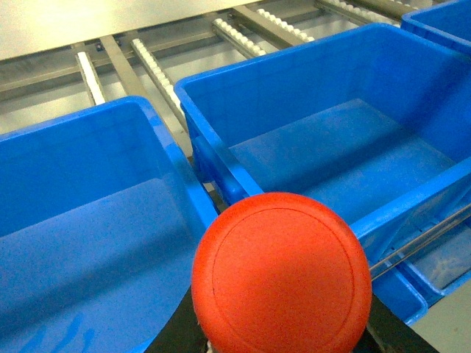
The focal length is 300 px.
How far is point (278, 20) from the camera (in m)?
0.998
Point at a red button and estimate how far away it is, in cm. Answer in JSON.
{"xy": [281, 276], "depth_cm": 6.2}
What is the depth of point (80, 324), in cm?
37.1
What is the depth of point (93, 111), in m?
0.391
